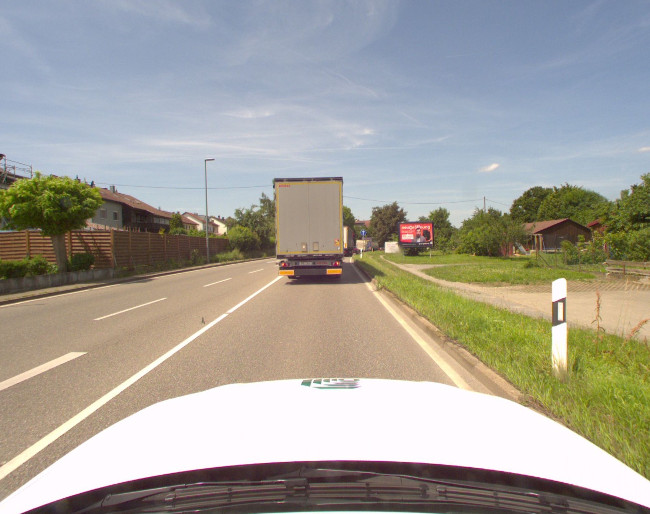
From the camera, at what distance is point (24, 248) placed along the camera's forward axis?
16.2 metres

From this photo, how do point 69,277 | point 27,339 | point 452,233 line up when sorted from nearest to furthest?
point 27,339, point 69,277, point 452,233

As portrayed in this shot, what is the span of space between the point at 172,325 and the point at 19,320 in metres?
3.66

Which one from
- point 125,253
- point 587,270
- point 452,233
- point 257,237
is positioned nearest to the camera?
point 125,253

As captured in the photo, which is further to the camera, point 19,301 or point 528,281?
point 528,281

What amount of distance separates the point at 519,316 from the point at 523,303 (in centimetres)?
278

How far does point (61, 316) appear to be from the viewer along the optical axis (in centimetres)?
808

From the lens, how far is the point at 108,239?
53.9ft

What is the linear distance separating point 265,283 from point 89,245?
28.6ft

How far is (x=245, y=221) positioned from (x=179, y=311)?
3611 centimetres

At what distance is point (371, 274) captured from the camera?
1507cm

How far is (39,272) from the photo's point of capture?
13.0 meters

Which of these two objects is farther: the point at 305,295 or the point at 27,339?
the point at 305,295

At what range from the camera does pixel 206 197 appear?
2777 cm

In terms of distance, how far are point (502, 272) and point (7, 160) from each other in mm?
36927

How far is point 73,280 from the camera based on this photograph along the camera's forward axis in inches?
558

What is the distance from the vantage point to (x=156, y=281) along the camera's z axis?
1547 cm

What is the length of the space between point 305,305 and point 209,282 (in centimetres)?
755

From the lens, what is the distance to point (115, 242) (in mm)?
16801

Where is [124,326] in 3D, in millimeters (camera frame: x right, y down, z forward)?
(-3787, 1288, 6842)

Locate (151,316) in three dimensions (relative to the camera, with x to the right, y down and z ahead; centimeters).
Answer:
(-378, 126, 786)

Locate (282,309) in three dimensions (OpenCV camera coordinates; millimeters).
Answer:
(-1001, 1203, 8515)

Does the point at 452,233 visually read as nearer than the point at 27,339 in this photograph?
No
